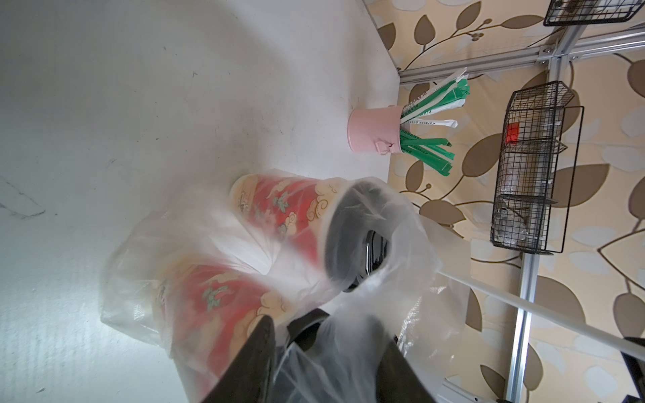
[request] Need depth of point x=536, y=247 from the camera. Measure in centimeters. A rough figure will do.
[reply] About 54 cm.
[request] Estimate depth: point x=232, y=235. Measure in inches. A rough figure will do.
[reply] About 10 in.
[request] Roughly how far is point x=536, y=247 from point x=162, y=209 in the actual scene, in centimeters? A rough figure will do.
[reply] About 75 cm.
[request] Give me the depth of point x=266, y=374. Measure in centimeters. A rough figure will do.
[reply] About 8 cm.
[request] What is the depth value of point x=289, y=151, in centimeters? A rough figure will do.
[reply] About 35 cm.
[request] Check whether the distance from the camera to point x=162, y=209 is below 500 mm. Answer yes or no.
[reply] Yes.
